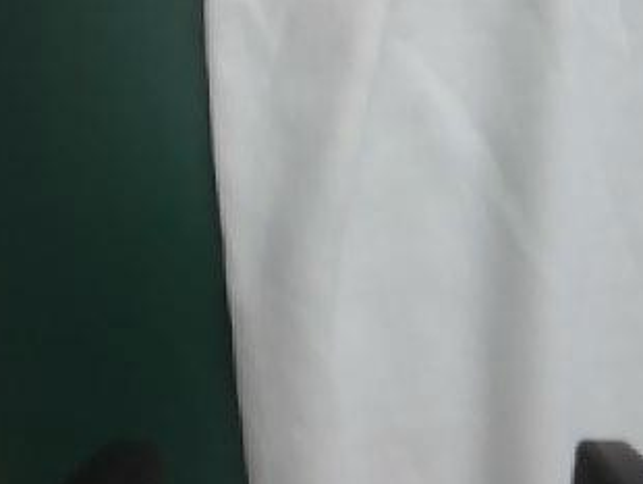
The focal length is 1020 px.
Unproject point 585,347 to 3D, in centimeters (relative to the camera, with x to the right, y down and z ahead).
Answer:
(6.1, 2.5, 23.6)

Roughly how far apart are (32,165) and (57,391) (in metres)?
0.050

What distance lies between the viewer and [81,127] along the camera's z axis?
22.8cm

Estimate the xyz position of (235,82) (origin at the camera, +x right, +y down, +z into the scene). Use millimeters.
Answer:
(-19, -35, 226)

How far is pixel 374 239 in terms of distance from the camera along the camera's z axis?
0.751 ft

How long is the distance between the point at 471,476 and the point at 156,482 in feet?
0.426

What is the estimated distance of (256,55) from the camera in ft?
0.743

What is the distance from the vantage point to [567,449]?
236 millimetres

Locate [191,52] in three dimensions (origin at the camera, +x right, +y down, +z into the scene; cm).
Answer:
(-2.9, -4.2, 23.0)

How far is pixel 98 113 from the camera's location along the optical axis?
0.228 metres

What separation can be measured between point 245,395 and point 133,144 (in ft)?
0.201

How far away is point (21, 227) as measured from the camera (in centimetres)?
22.7

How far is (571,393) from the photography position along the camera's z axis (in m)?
0.236

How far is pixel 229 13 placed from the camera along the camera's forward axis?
22.6 centimetres

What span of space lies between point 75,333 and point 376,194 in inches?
2.88

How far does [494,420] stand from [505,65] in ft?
0.266

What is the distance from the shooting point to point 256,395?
0.756 feet

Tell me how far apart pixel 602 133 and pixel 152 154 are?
103mm
